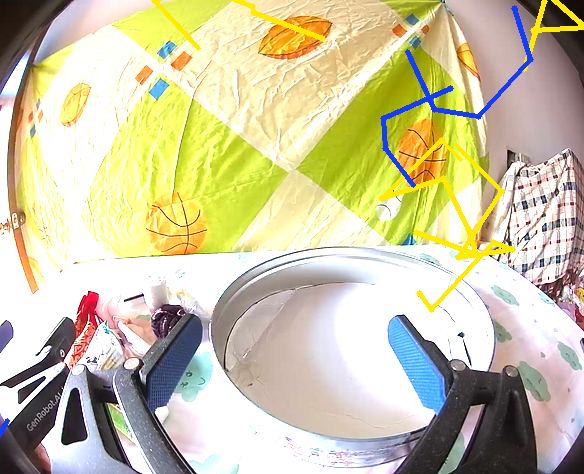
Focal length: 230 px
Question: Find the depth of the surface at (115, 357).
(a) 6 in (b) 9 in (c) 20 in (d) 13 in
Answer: a

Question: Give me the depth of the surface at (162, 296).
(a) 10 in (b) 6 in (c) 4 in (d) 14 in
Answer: a

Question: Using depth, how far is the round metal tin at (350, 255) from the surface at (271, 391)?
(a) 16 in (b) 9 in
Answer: b

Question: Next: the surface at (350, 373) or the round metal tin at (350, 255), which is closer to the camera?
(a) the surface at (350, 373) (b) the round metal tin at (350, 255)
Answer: a

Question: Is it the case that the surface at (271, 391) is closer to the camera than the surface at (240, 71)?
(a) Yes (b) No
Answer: a

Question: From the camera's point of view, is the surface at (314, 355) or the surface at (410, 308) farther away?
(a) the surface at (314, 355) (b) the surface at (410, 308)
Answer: b

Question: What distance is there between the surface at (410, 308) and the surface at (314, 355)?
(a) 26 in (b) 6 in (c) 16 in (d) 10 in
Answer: b

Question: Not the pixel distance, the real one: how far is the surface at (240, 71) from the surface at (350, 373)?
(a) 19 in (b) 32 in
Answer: a

